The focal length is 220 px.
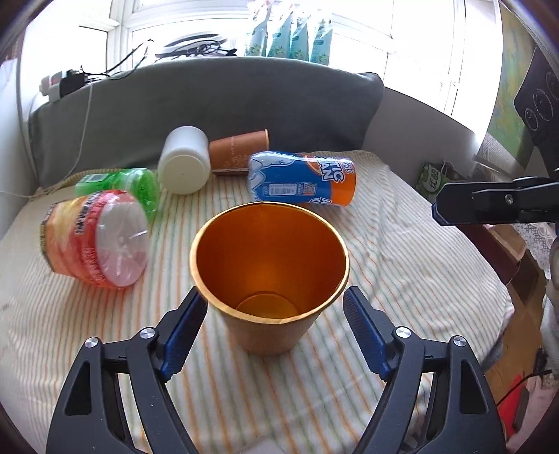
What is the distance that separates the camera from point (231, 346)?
0.13 m

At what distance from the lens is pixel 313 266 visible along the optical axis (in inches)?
4.90

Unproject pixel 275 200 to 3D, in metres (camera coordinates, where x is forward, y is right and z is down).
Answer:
(0.243, 0.000, -0.036)

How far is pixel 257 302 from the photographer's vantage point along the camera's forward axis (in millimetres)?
151

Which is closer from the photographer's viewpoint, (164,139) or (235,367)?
(235,367)

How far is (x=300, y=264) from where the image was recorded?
5.21 inches

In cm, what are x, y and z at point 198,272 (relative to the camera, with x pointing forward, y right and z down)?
(8.3, -3.2, 1.7)

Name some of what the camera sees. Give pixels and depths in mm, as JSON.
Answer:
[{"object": "white jar", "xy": [184, 164], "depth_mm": 235}, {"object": "striped cushion", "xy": [402, 265], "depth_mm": 202}, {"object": "copper paper cup", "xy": [269, 279], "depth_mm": 148}, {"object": "blue-and-orange bottle", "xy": [302, 183], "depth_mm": 231}]

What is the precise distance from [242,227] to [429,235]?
0.26 meters

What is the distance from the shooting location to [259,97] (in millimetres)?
346

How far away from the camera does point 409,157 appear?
53.2 cm

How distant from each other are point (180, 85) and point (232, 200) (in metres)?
0.25

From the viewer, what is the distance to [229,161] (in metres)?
0.28

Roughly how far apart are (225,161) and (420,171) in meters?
0.64

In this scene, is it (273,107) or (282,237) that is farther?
(273,107)

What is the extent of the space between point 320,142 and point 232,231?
0.40m

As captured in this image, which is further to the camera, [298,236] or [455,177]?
[455,177]

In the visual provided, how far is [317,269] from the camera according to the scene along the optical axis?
0.12 metres
